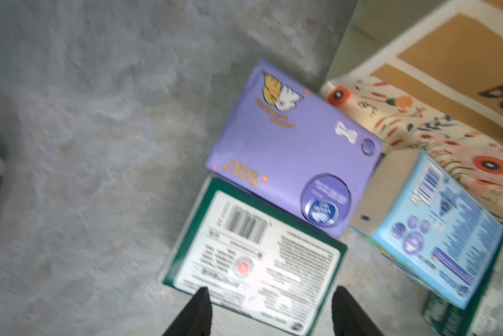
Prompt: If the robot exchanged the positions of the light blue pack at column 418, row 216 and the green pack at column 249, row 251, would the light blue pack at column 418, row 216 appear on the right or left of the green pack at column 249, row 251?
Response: left

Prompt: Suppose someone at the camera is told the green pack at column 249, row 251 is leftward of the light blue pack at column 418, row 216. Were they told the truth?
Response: yes

